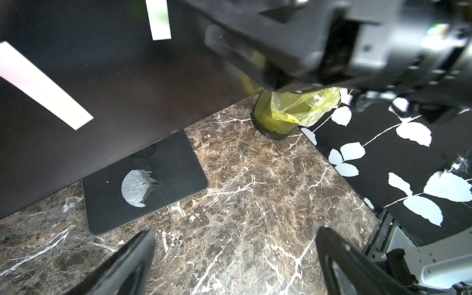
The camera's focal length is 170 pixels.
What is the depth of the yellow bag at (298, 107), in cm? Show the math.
Physical span ≈ 20.7 cm
Opposite edges: (271, 110), (336, 105)
Span in the image = √((336 - 271)² + (110 - 105)²) = 65 px
Distance from the camera = focal length × physical span / span in the image = 170 × 20.7 / 65 = 54.1 cm
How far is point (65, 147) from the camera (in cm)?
17.6
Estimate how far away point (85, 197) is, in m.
0.336
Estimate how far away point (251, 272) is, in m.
0.372
